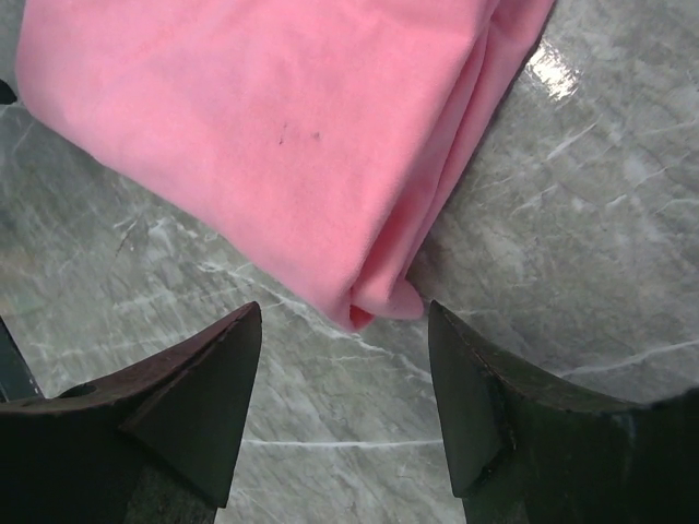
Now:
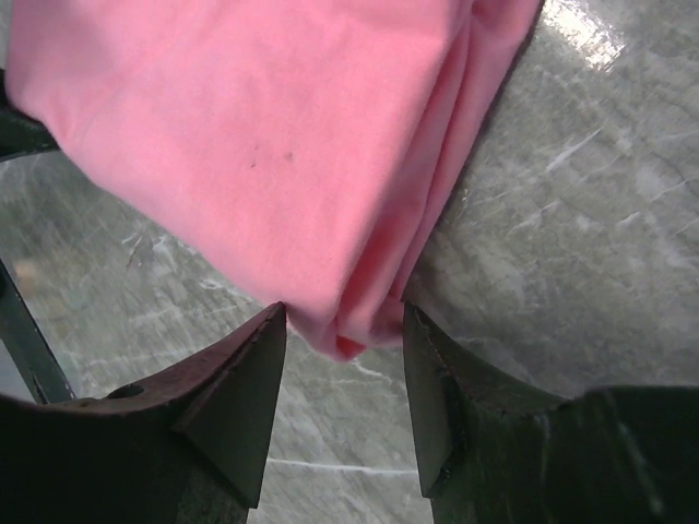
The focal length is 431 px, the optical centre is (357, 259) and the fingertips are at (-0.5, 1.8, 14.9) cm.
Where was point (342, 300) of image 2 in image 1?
[363, 267]
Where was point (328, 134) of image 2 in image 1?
[356, 116]
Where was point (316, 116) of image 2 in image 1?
[345, 100]
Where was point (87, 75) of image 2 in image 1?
[101, 52]
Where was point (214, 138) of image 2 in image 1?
[243, 115]
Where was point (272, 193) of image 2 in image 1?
[299, 168]
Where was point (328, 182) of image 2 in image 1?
[355, 159]
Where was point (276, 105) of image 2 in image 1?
[307, 88]
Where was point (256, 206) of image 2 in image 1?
[282, 180]
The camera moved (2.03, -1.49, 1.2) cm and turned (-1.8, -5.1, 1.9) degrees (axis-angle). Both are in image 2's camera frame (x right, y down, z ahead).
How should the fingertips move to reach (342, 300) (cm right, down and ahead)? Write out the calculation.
In image 1: (363, 267)
Lens distortion: small
With the camera's turn undone = (363, 267) rotated by (1.8, 5.1, -1.9) degrees = (402, 253)
Disparity in x = 402 − 342 = 60 px
Pixels from centre = 402 − 357 = 45 px
Depth = (focal length × move right − pixels from centre × move ahead) ÷ disparity = (431 × 2.03 − 45 × 1.2) ÷ 60 = (874.93 − 54) ÷ 60 = 820.93 ÷ 60 = 13.7 cm
Right of the camera = (x − centre x) × depth ÷ focal length = (342 − 357) × 13.7 ÷ 431 = -0.5 cm
Down from the camera = (y − centre y) × depth ÷ focal length = (300 − 259) × 13.7 ÷ 431 = 1.3 cm
From the fingertips = (right, down, depth) − fingertips = (-0.5, 1.3, 13.7) − (-0.5, 1.8, 14.9) = (0.0, -0.5, -1.2) cm
Between the fingers? maybe
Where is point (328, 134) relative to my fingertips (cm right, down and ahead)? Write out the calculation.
In image 1: (356, 116)
Lens distortion: small
With the camera's turn undone = (356, 116) rotated by (1.8, 5.1, -1.9) degrees = (390, 100)
Disparity in x = 390 − 328 = 62 px
Pixels from centre = 390 − 357 = 33 px
Depth = (focal length × move right − pixels from centre × move ahead) ÷ disparity = (431 × 2.03 − 33 × 1.2) ÷ 62 = (874.93 − 39.6) ÷ 62 = 835.33 ÷ 62 = 13.5 cm
Right of the camera = (x − centre x) × depth ÷ focal length = (328 − 357) × 13.5 ÷ 431 = -0.9 cm
Down from the camera = (y − centre y) × depth ÷ focal length = (134 − 259) × 13.5 ÷ 431 = -3.9 cm
From the fingertips = (right, down, depth) − fingertips = (-0.9, -3.9, 13.5) − (-0.5, 1.8, 14.9) = (-0.4, -5.7, -1.4) cm
Between the fingers? no
